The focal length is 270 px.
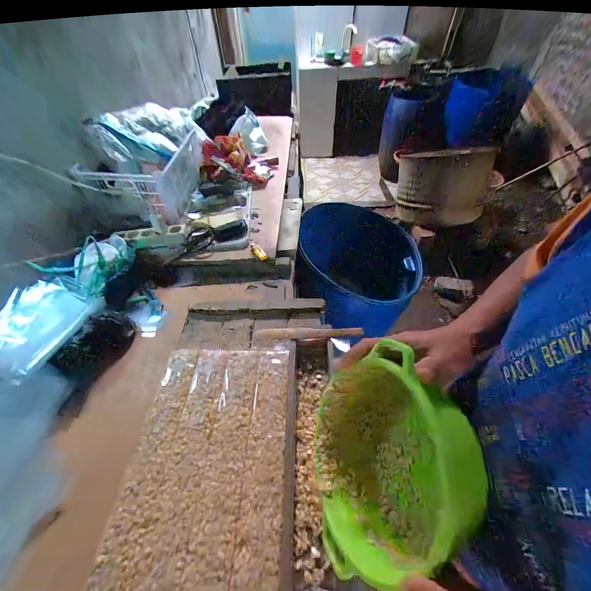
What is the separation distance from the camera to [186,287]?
792 millimetres

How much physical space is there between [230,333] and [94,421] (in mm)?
332

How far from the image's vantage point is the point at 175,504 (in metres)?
0.400

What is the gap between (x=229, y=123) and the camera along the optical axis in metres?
2.423

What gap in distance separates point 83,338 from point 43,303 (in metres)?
0.201

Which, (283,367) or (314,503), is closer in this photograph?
(314,503)

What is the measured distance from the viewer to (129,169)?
33.87 inches

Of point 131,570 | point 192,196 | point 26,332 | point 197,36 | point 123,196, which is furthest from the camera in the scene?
point 197,36

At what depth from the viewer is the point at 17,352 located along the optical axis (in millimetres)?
577

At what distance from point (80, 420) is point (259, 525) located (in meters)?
0.450

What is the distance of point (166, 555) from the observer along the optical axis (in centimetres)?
36.5

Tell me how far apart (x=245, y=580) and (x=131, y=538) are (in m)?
0.170

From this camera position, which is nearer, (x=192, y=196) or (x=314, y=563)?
(x=314, y=563)

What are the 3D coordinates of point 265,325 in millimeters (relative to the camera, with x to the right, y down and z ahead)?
(-70, 72, 646)

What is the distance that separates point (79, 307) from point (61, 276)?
9.7 centimetres

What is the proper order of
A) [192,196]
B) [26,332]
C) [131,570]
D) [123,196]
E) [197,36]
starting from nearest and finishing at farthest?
[131,570]
[26,332]
[123,196]
[192,196]
[197,36]

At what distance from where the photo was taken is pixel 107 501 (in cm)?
51.5

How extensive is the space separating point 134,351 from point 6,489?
29.9 centimetres

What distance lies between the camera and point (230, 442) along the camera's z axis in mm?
448

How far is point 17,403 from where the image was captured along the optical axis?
21.51 inches

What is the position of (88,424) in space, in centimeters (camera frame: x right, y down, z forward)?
(-43.4, 27.1, 57.2)

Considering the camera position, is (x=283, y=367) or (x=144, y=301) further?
(x=144, y=301)

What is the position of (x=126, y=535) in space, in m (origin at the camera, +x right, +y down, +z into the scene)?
(-0.238, 0.336, 0.383)
